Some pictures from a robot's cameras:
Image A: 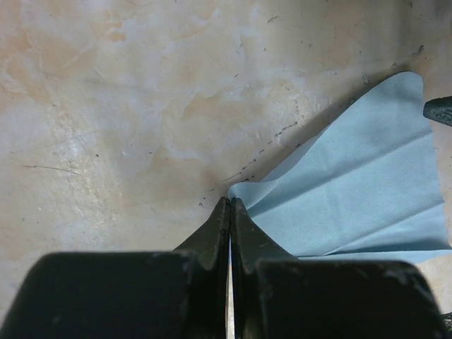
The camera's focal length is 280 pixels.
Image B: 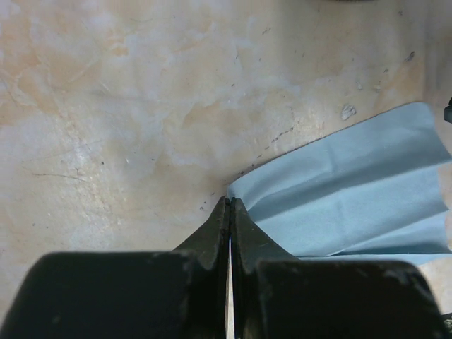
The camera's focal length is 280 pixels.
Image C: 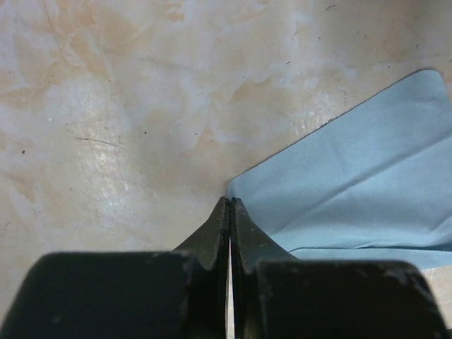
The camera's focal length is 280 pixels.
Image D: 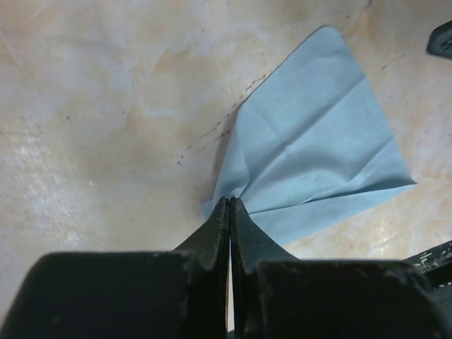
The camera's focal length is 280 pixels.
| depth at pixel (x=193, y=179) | 0.156 m |
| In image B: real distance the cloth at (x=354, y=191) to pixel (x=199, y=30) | 0.123 m |
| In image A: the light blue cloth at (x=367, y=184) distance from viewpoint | 0.160 m |
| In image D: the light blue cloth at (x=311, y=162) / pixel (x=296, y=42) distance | 0.070 m |
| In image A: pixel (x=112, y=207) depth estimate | 0.145 m |
